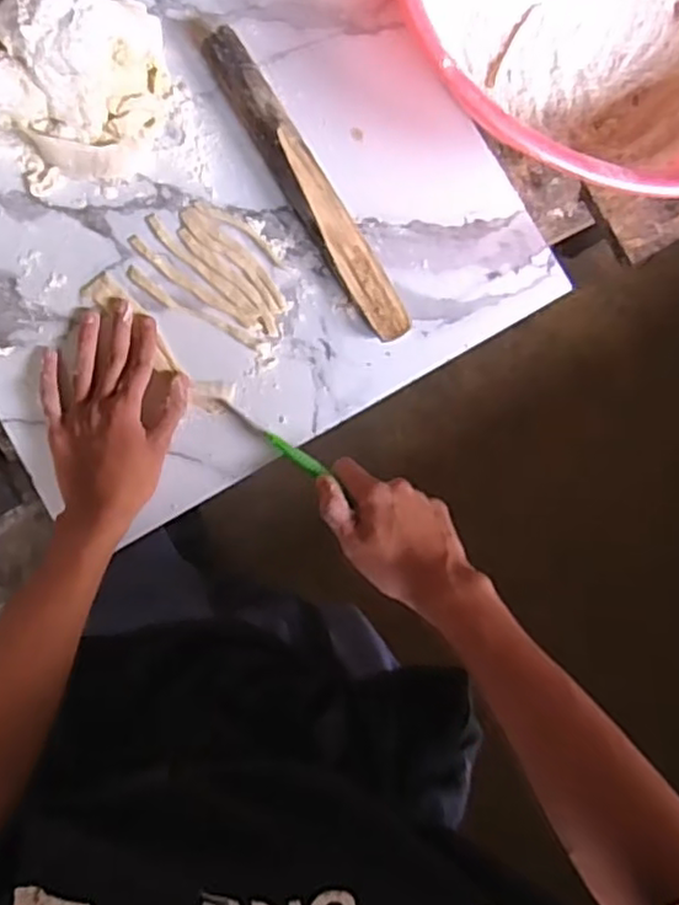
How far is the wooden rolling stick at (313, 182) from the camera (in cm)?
63.8
